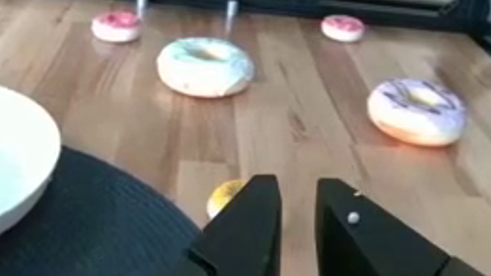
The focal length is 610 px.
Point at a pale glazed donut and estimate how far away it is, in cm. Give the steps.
Location: (418, 113)
Opposite edges: (367, 104), (465, 120)
Size in pixels = √((465 − 367)² + (120 − 104)²) = 99 px
Actual size ≈ 8.1 cm
Depth = focal length × actual size / size in pixels = 610 × 8.1 / 99 = 49.9 cm
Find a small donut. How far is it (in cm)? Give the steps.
Location: (117, 25)
Opposite edges: (93, 27), (140, 27)
Size in pixels = 140 − 93 = 47 px
Actual size ≈ 4.7 cm
Depth = focal length × actual size / size in pixels = 610 × 4.7 / 47 = 61.0 cm
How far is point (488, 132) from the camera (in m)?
0.541
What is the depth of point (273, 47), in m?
0.652
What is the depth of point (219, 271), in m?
0.069
